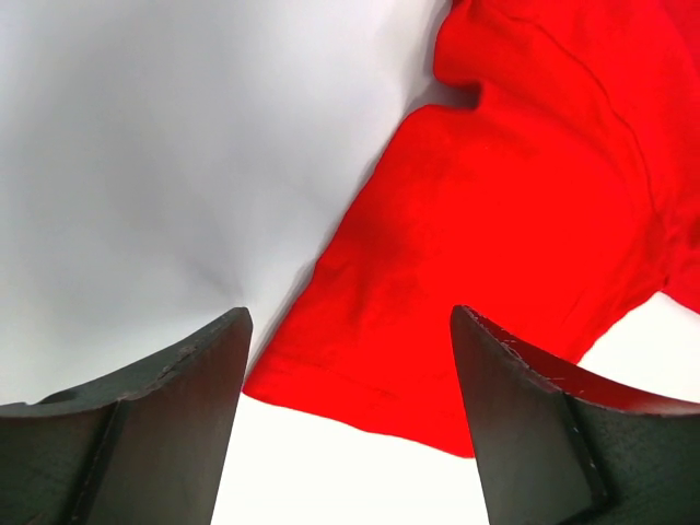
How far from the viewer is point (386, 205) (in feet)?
0.546

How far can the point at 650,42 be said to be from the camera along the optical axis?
18.4 centimetres

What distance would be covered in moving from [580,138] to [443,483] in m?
0.196

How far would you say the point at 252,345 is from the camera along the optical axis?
0.552ft

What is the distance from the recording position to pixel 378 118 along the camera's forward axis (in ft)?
0.507

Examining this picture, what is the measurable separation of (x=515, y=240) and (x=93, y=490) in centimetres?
17.9

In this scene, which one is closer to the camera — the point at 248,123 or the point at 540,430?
the point at 540,430

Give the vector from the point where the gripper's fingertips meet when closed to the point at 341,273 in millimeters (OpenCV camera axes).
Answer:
(-3, -15, 21)

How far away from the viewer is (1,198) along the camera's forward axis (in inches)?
4.73

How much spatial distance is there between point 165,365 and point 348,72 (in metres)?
0.109

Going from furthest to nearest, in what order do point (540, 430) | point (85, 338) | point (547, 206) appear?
point (547, 206)
point (85, 338)
point (540, 430)

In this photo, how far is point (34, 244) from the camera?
0.127 metres

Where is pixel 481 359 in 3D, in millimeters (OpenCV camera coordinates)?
(35, 25, 116)

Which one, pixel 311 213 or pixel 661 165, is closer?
pixel 311 213

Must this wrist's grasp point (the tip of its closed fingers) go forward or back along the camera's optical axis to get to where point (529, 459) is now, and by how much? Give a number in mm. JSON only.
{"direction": "back", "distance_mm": 65}

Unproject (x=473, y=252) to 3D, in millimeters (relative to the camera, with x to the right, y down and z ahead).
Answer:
(53, -6, 189)

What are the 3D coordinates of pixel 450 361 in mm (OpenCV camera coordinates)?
(47, 46, 207)

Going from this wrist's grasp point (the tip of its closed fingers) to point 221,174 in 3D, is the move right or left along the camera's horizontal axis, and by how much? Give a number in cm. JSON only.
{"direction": "left", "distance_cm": 4.2}

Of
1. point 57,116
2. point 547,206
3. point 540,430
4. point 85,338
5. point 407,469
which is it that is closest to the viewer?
point 540,430

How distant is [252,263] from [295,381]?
5.6 cm

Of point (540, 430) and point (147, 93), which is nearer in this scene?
point (540, 430)

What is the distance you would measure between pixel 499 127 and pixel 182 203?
0.405ft

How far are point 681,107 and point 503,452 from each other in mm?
199

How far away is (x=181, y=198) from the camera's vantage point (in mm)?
138

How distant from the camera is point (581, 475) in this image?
0.216ft

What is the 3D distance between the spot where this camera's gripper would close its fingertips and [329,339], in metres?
0.032

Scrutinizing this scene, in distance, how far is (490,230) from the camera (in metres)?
0.188
